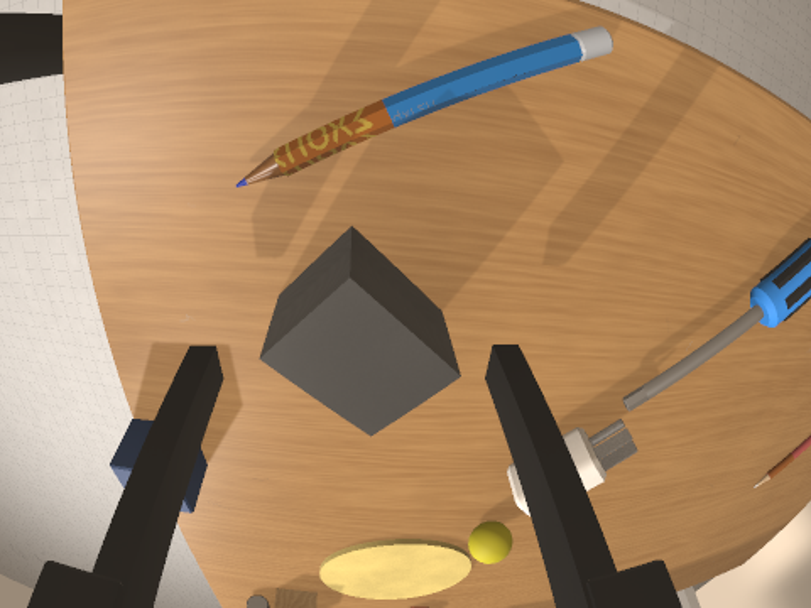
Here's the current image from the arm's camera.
What distance separates the pencil @ (x=431, y=100) from the camera? (Unit: centimetres) Answer in JSON. Answer: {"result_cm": 9.9}
by how far is the block @ (x=360, y=336) above or below the gripper axis in the wrist cam image
(Unit: centimetres) Answer in JSON. Count up as positive. Answer: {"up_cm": 1.9}
which direction should the robot hand go, and how much, to face the pen @ (x=806, y=441) straight on
(Unit: centimetres) Answer in JSON. Positive means right and up. Answer: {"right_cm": 39.2, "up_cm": -12.5}
Operator question: how far should I jog the arm left/right and up/down to center on the ball @ (x=490, y=542)? (Unit: centimetres) Answer in JSON. Count right and up as positive. Answer: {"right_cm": 7.4, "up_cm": -13.0}
